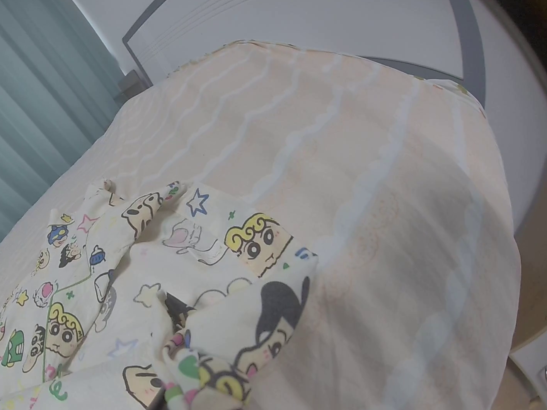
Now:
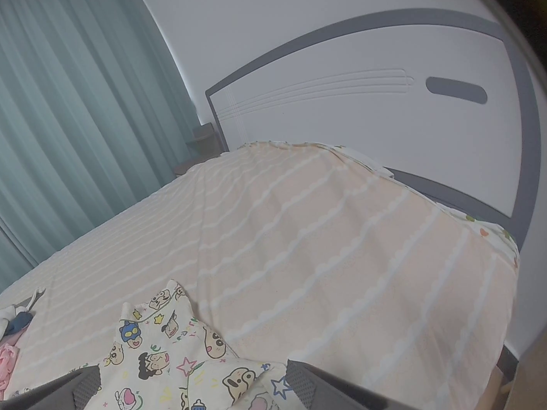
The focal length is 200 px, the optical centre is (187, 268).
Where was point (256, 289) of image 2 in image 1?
[180, 163]
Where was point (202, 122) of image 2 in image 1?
[125, 72]
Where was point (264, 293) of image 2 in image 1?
[189, 163]
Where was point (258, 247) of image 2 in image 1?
[179, 131]
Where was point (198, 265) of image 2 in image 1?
[118, 175]
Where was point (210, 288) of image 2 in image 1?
[130, 185]
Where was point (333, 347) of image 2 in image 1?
[292, 174]
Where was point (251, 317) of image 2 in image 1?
hidden
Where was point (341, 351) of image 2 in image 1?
[305, 173]
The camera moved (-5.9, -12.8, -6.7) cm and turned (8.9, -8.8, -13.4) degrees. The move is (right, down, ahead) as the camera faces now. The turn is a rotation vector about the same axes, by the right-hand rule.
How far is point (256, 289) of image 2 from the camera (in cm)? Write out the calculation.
Match in image 1: (180, 163)
Lens distortion: too large to triangulate
Depth by eye: about 32.5 cm
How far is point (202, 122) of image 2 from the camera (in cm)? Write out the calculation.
Match in image 1: (125, 72)
Lens distortion: too large to triangulate
Depth by eye: about 130.8 cm
